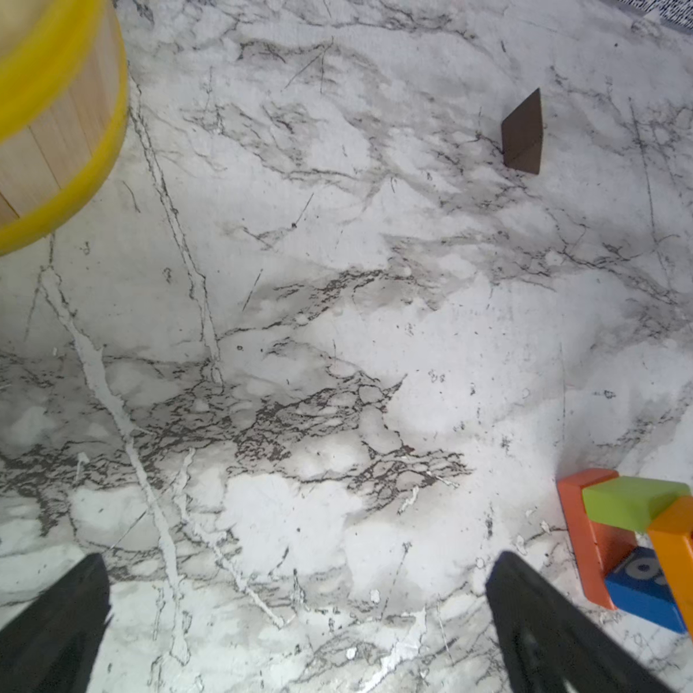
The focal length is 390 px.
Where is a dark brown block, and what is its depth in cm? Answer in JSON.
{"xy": [523, 137], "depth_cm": 22.8}
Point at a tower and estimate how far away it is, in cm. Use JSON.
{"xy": [686, 558], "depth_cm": 15.8}
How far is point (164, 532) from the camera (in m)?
0.157
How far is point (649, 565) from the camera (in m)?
0.190
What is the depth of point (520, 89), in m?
0.254
